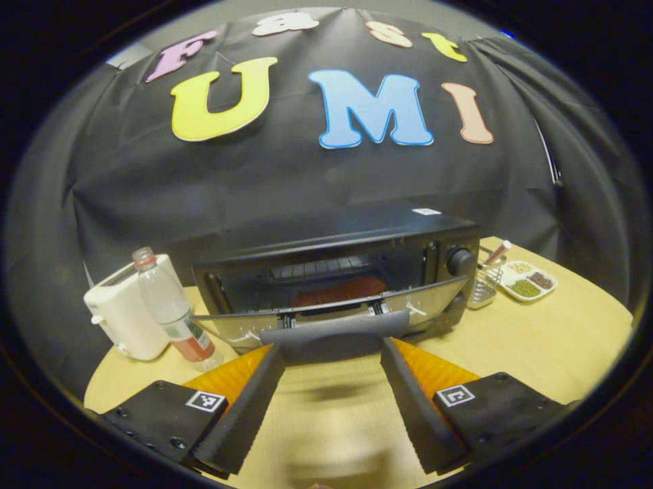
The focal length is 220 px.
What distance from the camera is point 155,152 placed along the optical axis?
1.467 feet

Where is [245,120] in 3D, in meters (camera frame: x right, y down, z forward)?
(-0.219, -0.387, 0.476)

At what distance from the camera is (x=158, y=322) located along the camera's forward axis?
0.20 metres

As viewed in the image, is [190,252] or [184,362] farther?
[190,252]

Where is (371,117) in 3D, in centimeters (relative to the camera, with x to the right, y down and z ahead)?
(13.3, -42.4, 53.0)

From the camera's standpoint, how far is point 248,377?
9.0 centimetres

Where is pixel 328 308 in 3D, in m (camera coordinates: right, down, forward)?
(0.001, 0.052, 0.149)

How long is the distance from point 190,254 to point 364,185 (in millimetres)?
559

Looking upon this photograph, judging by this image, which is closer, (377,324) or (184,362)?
(377,324)

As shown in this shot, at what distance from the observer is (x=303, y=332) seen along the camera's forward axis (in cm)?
14.0

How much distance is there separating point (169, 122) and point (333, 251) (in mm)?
695

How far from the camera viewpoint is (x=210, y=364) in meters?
0.24

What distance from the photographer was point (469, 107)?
544mm

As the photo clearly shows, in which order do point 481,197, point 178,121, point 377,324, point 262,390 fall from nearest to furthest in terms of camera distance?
point 262,390
point 377,324
point 178,121
point 481,197

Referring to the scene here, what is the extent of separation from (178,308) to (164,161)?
527 mm

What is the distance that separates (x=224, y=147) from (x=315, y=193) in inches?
11.83

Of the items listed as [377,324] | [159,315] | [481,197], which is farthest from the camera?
[481,197]

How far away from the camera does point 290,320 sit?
14.9 cm

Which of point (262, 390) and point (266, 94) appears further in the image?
point (266, 94)

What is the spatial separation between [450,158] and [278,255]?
2.287ft

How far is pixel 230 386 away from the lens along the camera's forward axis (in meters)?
0.08

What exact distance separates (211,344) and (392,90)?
867 mm

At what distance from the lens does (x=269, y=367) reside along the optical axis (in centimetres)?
10.7
